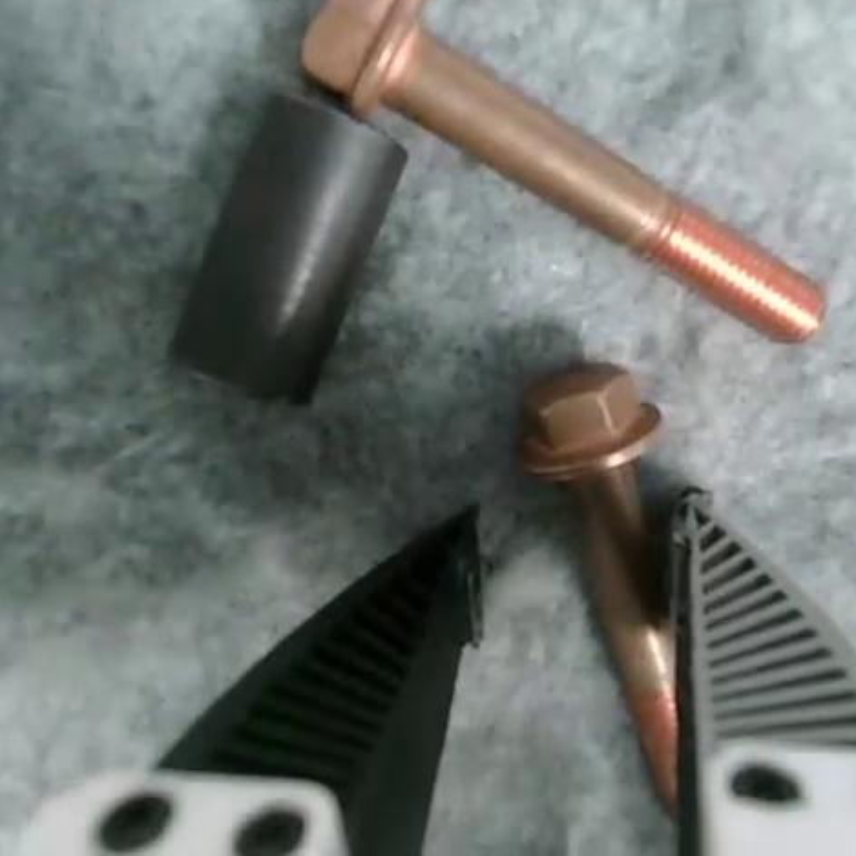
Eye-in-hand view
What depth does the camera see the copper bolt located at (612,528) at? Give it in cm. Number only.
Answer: 11.3
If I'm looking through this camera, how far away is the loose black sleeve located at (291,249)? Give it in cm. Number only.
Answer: 9.6
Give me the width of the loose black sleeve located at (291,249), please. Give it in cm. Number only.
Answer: 1.8
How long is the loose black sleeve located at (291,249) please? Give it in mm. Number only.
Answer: 34
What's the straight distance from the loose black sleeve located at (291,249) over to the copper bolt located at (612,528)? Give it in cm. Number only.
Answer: 5.5
